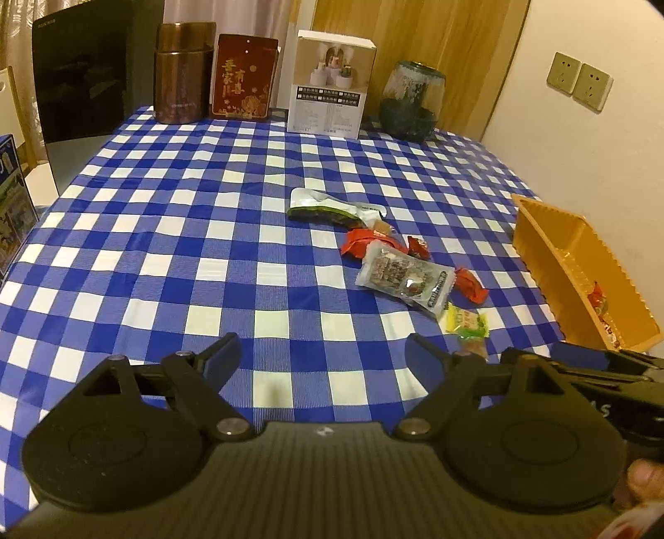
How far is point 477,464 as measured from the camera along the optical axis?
0.144 feet

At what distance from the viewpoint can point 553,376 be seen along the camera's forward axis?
2.78 inches

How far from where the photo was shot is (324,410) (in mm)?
197

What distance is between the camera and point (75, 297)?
20.8cm

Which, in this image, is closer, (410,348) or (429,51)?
(410,348)

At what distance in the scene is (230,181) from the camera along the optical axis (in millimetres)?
375

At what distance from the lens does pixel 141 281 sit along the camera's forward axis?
0.240 meters

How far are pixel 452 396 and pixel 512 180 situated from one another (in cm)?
68.0

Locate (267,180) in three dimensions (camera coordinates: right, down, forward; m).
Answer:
(-0.072, -0.105, 0.391)

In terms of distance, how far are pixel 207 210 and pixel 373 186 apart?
9.04 inches

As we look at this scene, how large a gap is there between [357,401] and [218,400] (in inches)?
6.29

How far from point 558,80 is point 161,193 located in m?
0.781

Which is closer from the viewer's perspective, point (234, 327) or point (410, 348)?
point (410, 348)

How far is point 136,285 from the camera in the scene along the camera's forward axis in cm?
23.6

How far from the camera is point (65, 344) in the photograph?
17.6 centimetres

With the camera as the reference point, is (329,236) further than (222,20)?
No

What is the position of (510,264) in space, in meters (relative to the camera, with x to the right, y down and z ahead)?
(0.250, 0.004, 0.357)
